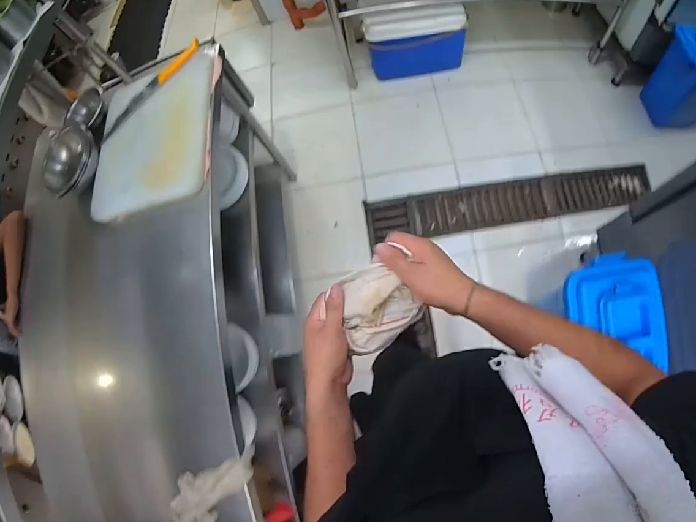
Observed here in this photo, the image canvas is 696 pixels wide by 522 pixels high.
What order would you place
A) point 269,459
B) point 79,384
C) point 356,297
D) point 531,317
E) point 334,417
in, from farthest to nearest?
1. point 269,459
2. point 79,384
3. point 356,297
4. point 334,417
5. point 531,317

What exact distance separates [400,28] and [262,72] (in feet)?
2.86

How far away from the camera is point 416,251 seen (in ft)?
1.57

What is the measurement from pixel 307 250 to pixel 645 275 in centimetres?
124.1

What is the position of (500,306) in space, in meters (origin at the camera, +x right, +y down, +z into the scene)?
(0.184, 0.055, 0.426)

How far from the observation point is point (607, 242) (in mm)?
1066

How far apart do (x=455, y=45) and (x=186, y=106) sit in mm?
1217

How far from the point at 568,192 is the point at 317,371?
1.46 metres

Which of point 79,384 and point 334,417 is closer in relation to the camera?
point 334,417

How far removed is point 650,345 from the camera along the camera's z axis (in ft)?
2.44

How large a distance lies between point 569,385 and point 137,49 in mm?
2897

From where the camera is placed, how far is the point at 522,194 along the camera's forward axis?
1.46 m

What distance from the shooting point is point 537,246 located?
4.580 ft

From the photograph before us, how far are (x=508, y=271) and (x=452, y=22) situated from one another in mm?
1040

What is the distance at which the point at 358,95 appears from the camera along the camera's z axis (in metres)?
1.68

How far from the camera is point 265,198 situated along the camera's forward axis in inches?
52.18

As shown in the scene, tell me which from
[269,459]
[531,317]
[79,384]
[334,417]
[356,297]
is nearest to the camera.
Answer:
[531,317]

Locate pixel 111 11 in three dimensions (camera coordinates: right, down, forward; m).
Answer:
(-2.099, -2.136, 2.243)

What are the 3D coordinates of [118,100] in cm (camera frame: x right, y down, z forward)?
(-63.2, -43.2, 82.0)

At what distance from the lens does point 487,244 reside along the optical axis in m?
1.45

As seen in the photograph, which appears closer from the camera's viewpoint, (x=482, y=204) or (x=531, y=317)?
(x=531, y=317)

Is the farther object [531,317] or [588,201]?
[588,201]

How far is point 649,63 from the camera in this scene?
1.21 metres
